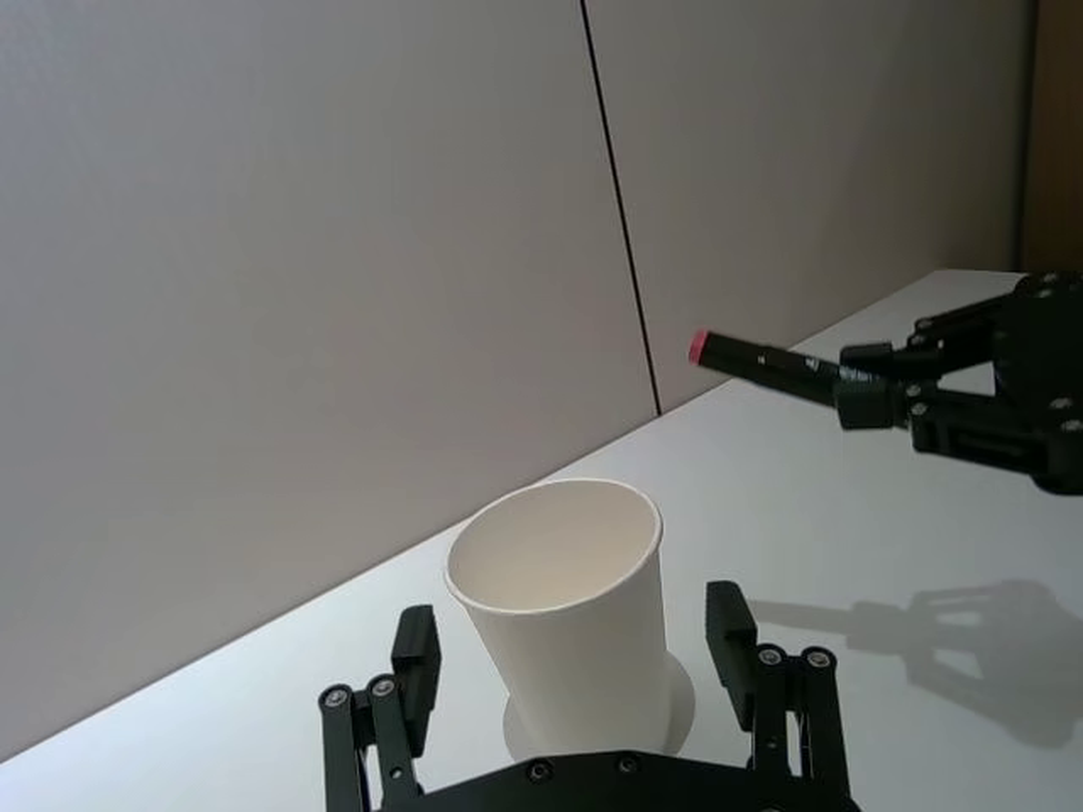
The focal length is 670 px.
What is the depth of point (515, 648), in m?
0.24
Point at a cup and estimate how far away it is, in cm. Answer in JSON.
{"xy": [559, 576], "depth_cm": 30.4}
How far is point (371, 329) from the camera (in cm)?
43.7
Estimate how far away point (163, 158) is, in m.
0.35
